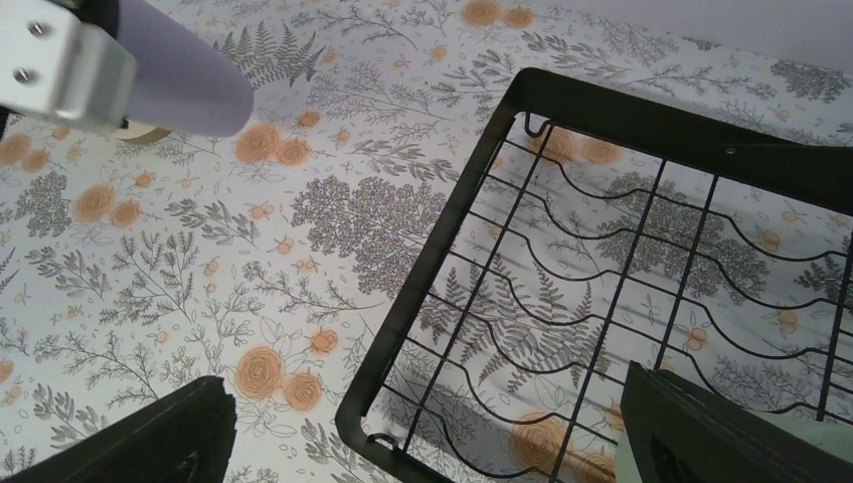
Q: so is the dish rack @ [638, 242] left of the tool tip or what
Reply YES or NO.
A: NO
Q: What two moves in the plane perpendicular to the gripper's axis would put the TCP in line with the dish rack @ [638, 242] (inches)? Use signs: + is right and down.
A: [6.1, 2.7]
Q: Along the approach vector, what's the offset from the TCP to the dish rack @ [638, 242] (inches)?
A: 9.2
